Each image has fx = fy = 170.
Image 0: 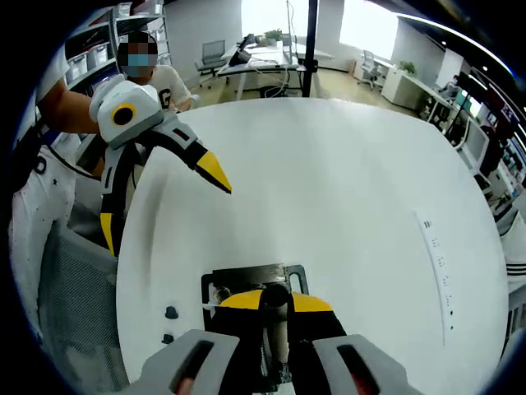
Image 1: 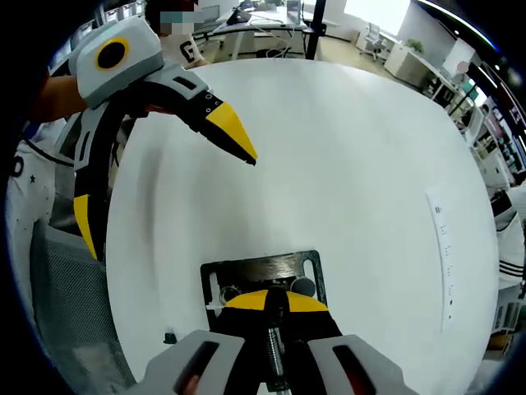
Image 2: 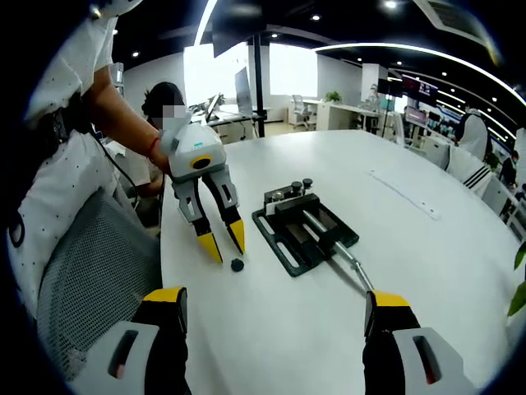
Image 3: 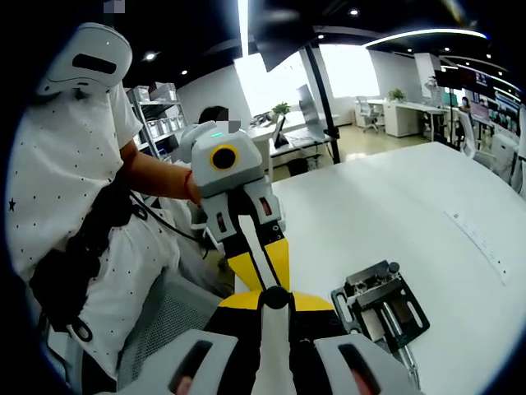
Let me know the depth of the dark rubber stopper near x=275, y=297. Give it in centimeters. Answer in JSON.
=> {"value_cm": 11.1}
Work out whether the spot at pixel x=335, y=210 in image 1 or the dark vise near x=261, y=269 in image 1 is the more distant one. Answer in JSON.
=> {"value": "spot at pixel x=335, y=210 in image 1"}
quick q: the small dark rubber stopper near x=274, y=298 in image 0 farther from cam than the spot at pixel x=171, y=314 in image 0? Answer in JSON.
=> {"value": false}
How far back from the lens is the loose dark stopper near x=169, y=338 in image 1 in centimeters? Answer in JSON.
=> {"value_cm": 14.3}
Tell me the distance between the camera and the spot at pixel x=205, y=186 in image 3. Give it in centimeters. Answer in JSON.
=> {"value_cm": 17.7}
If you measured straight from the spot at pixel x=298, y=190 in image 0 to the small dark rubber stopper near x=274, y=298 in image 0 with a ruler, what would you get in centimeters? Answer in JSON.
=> {"value_cm": 20.2}
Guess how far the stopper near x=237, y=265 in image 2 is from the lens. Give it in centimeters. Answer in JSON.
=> {"value_cm": 23.5}
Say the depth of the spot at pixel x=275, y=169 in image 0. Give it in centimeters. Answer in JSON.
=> {"value_cm": 31.2}
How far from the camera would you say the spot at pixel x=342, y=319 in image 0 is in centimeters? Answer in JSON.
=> {"value_cm": 18.0}
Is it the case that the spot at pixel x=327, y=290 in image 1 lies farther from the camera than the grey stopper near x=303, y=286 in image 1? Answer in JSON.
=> {"value": true}
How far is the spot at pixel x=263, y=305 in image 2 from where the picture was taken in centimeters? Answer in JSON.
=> {"value_cm": 19.3}
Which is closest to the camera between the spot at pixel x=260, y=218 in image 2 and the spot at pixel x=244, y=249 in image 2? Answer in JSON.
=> {"value": "spot at pixel x=244, y=249 in image 2"}
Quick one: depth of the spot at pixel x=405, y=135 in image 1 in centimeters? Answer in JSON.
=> {"value_cm": 28.5}
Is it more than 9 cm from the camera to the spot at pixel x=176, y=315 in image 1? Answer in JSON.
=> {"value": true}
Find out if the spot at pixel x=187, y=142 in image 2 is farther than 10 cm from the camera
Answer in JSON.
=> {"value": true}
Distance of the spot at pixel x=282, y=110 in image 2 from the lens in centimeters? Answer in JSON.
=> {"value_cm": 440.7}
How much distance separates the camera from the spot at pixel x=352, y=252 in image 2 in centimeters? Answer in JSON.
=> {"value_cm": 25.2}
